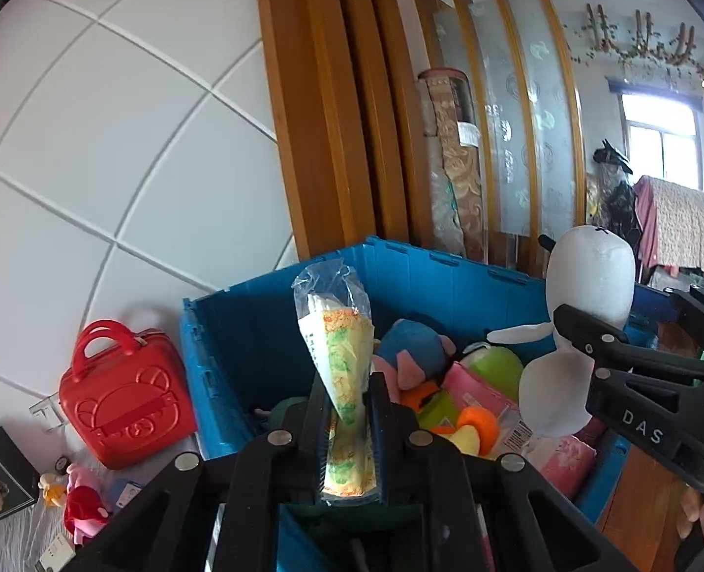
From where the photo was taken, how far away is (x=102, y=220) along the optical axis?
44.4 centimetres

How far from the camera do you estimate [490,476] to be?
64 millimetres

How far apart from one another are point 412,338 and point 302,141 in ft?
1.592

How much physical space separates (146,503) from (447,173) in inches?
43.35

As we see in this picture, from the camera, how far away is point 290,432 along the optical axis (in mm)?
78

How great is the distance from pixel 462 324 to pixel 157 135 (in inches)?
27.14

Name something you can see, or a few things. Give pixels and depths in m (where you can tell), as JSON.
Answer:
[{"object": "small pink doll", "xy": [84, 506]}, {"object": "yellow-green printed roll", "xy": [340, 359], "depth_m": 0.101}, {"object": "blue crate", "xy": [249, 344], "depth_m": 0.502}, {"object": "red case", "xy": [124, 403], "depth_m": 0.393}, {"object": "green ball", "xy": [495, 369], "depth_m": 0.296}]

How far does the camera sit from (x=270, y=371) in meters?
0.526

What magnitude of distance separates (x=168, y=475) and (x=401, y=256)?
0.491m

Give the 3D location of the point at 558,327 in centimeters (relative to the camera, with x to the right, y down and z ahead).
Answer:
(10.5, 2.0, 12.7)

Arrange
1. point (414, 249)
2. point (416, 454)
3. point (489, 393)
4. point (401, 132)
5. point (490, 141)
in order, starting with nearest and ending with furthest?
point (416, 454)
point (489, 393)
point (414, 249)
point (401, 132)
point (490, 141)

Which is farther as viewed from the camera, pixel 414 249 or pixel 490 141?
pixel 490 141

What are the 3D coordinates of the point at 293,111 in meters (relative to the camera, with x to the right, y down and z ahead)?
(-0.126, -0.388, 0.582)

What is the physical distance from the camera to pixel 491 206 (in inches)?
45.34

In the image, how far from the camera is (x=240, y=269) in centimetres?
68.9

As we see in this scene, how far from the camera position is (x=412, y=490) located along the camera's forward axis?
63 mm

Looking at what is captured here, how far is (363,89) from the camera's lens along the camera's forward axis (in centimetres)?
67.5

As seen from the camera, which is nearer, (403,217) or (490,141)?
(403,217)
